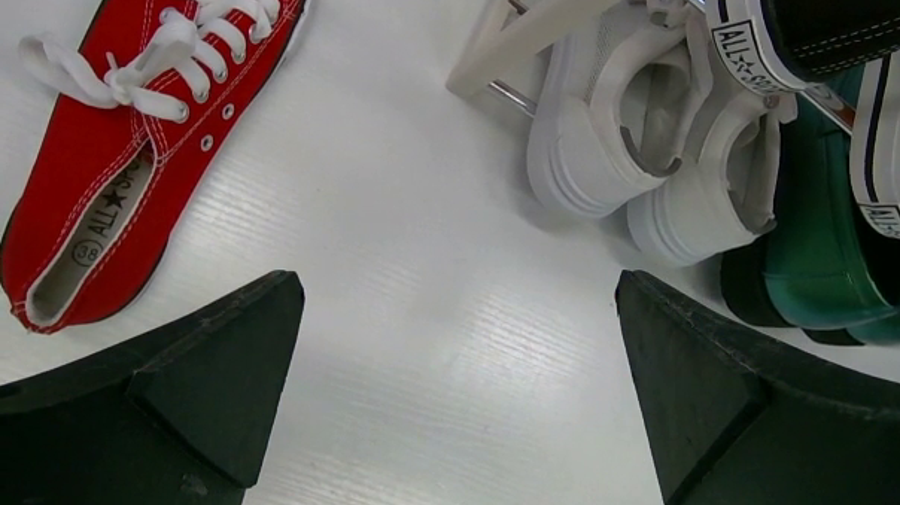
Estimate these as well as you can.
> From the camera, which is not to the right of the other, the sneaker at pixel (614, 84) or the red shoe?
the red shoe
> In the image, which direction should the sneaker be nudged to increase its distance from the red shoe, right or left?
right
